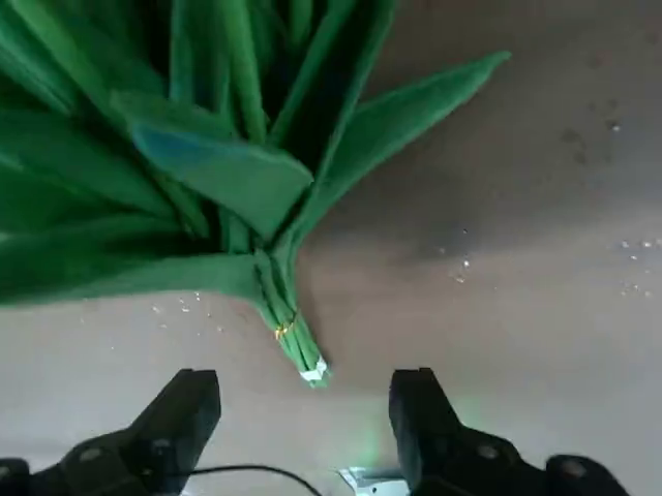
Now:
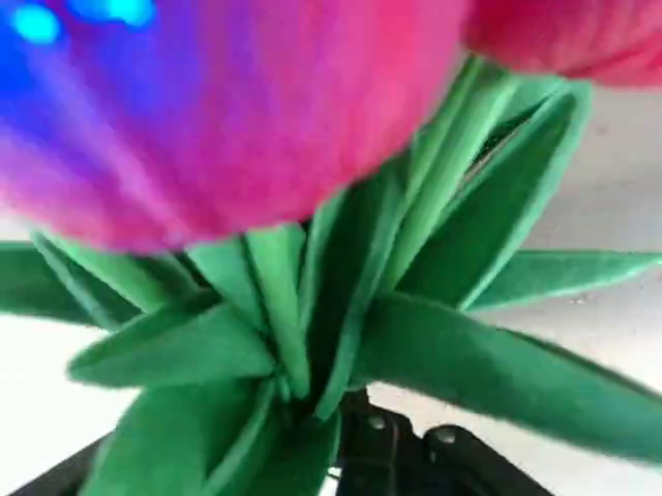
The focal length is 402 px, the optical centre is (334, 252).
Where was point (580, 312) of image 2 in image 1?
[501, 200]
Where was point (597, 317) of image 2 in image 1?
[518, 206]
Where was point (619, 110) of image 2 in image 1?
out of view
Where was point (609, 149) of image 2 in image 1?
out of view
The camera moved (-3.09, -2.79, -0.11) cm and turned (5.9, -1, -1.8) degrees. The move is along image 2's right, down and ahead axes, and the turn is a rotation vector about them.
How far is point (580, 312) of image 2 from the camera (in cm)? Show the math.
Match in image 1: (501, 200)
Lens distortion: small
Corrected for the turn = (501, 200) rotated by (-5.9, 1, 1.8) degrees = (509, 247)
Shift in x = 509 - 580 = -71 px
Pixels from centre = 509 - 334 = 175 px
Depth = (focal length * move right - pixels from centre * move ahead) / shift = (402 * (-3.09) - 175 * (-0.11)) / (-71) = (-1242.18 - (-19.25)) / (-71) = -1222.93 / (-71) = 17.2 cm
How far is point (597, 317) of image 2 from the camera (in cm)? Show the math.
Match in image 1: (518, 206)
Lens distortion: small
Corrected for the turn = (518, 206) rotated by (-5.9, 1, 1.8) degrees = (526, 253)
Shift in x = 526 - 597 = -71 px
Pixels from centre = 526 - 334 = 192 px
Depth = (focal length * move right - pixels from centre * move ahead) / shift = (402 * (-3.09) - 192 * (-0.11)) / (-71) = (-1242.18 - (-21.12)) / (-71) = -1221.06 / (-71) = 17.2 cm
